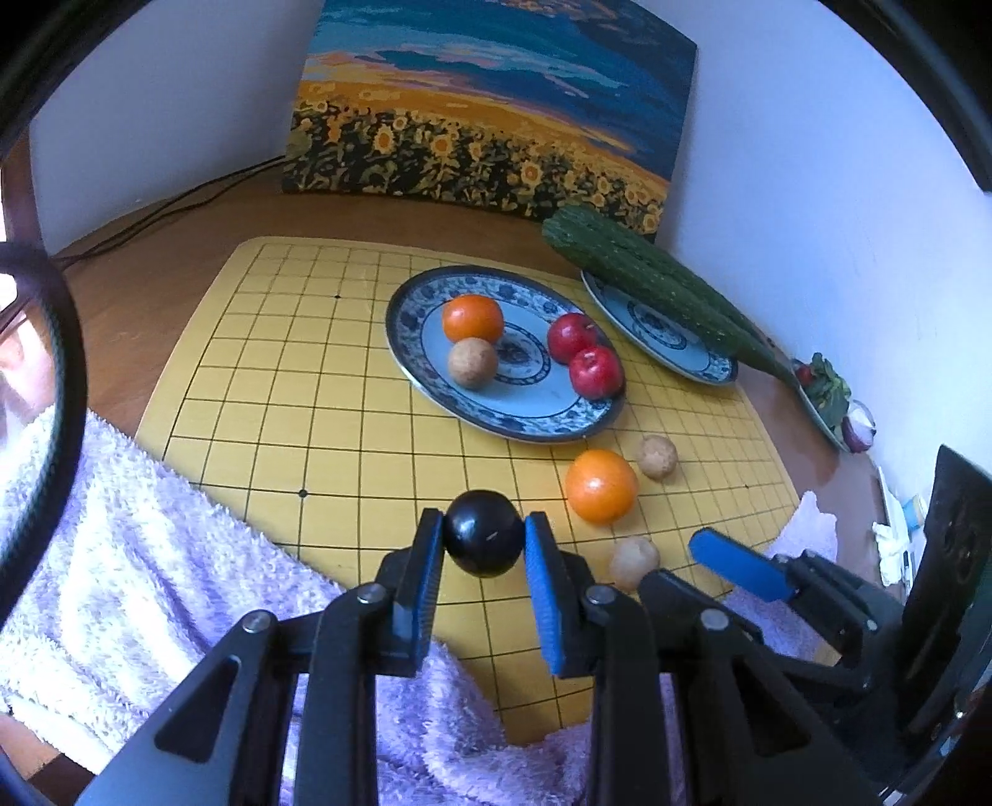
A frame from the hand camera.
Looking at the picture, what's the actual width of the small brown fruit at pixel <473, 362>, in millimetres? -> About 25 millimetres.
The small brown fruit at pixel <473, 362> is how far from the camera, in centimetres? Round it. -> About 18 centimetres.
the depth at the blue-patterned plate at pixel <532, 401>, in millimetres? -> About 206 millimetres.
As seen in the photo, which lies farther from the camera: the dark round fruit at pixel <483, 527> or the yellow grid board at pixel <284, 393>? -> The yellow grid board.
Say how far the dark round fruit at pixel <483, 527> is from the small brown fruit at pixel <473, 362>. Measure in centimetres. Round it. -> About 9 centimetres.
